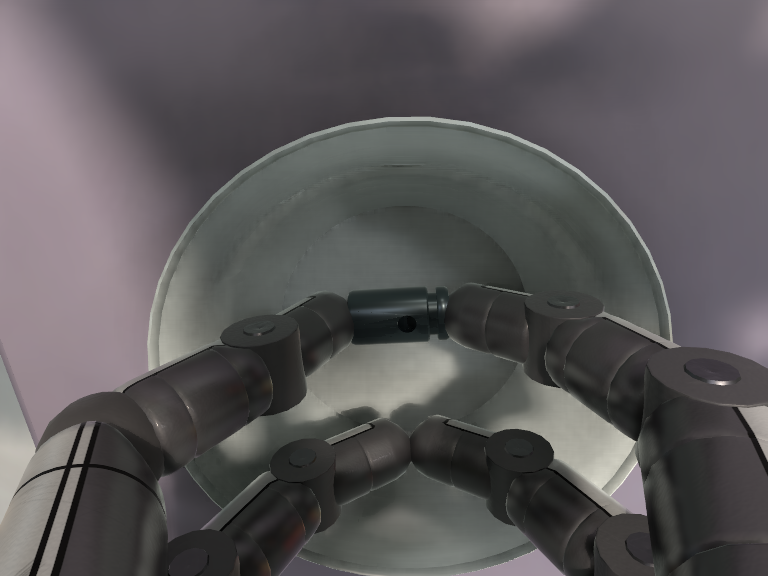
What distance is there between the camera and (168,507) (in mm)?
189

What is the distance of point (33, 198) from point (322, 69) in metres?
0.10

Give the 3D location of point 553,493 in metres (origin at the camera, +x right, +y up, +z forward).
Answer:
(0.036, -0.043, 0.104)

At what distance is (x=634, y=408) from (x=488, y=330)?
0.04m

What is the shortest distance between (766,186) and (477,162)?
0.10 m

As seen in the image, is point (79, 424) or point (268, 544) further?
point (268, 544)

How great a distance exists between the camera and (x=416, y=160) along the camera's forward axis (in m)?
0.11

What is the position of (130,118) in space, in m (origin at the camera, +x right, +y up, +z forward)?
(-0.071, 0.048, 0.140)

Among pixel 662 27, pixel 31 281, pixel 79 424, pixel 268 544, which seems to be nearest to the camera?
pixel 79 424

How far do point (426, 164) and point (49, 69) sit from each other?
0.11 metres

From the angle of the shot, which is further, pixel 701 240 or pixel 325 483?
pixel 701 240

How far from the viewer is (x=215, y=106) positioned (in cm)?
13.8

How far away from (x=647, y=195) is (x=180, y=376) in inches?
5.21

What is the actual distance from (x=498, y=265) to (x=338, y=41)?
0.08 meters

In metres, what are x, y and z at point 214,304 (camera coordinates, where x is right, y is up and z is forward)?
(-0.044, -0.004, 0.128)

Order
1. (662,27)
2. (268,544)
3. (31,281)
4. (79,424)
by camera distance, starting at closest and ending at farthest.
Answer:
(79,424), (268,544), (662,27), (31,281)

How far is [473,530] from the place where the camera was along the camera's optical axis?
0.14 metres

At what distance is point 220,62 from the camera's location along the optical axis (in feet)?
0.44

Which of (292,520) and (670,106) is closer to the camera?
(292,520)

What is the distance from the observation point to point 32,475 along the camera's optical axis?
0.211 feet

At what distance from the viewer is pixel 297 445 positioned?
12.6 centimetres

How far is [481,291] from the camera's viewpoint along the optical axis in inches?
4.58

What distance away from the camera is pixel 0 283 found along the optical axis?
0.519 ft
